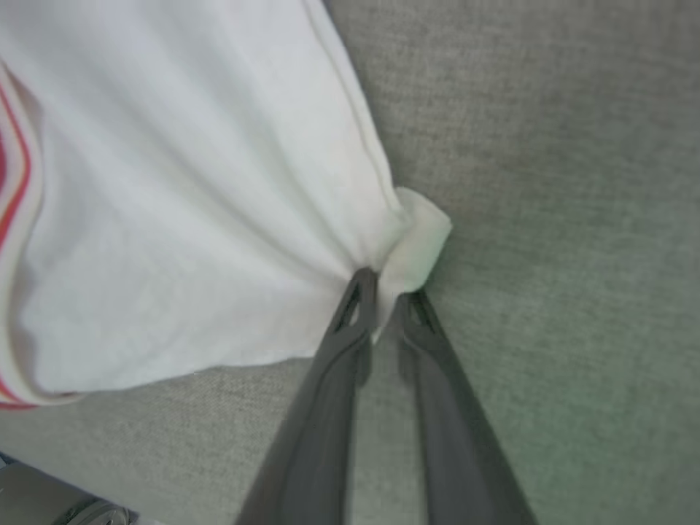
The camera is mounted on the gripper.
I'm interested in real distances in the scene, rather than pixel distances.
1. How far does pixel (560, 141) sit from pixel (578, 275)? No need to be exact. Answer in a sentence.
That's roughly 3 centimeters.
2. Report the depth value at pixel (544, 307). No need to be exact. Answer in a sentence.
The camera is 9 centimeters from pixel (544, 307).
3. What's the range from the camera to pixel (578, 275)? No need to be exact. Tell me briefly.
Maybe 8 centimeters.
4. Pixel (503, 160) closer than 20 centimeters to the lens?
Yes.
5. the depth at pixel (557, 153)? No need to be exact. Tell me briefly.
About 8 centimeters from the camera.
